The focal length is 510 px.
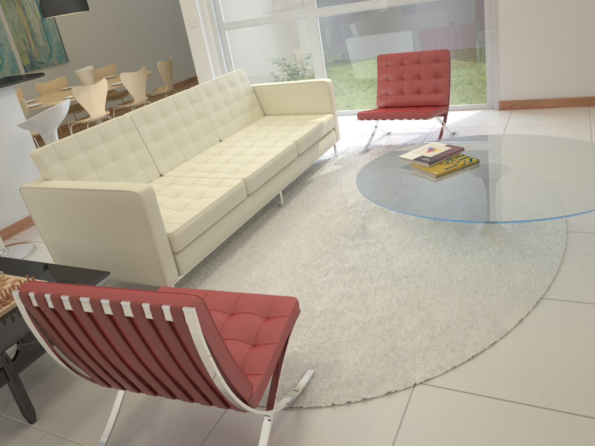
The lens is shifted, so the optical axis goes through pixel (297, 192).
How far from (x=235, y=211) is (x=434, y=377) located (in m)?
1.70

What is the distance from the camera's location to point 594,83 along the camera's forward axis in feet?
16.3

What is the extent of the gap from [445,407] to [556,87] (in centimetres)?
420

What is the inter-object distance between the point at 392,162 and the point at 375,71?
2874 millimetres

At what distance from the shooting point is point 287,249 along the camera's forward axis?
3321 millimetres

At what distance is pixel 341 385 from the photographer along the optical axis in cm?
213

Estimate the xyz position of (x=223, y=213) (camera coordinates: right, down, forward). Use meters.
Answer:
(-0.46, 0.13, 3.21)

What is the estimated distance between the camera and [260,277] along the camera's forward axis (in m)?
3.04

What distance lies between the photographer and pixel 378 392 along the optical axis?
81.6 inches

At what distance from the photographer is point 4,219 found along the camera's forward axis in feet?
14.2

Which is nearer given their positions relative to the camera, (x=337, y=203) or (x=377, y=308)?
(x=377, y=308)

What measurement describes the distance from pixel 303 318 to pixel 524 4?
4.02 m

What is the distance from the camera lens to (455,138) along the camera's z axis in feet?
11.8

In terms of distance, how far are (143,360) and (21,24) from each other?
762 centimetres

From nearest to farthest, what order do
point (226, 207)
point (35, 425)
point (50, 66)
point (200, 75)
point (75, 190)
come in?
point (35, 425) → point (75, 190) → point (226, 207) → point (200, 75) → point (50, 66)

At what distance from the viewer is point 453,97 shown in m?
5.67

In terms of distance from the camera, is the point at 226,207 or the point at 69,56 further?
the point at 69,56

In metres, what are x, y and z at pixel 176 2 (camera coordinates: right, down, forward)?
(-2.51, -3.97, 10.70)

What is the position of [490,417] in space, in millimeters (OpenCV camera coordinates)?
(707, 822, 1882)

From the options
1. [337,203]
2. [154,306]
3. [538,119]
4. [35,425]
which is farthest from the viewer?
[538,119]

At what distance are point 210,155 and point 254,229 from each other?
780mm

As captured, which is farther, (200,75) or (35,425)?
(200,75)

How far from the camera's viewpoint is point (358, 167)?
14.8 ft
